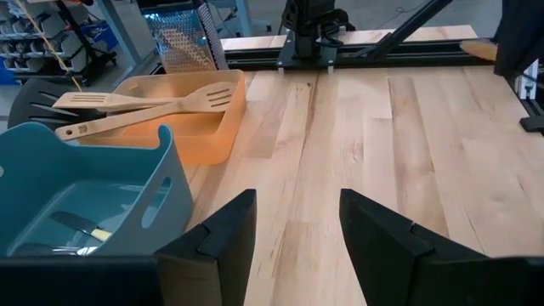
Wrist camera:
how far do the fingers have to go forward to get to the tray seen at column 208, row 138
about 28.3 centimetres

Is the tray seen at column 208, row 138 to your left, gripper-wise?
yes

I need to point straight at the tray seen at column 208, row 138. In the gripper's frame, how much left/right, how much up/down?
10.5 centimetres to the left; 5.7 centimetres down

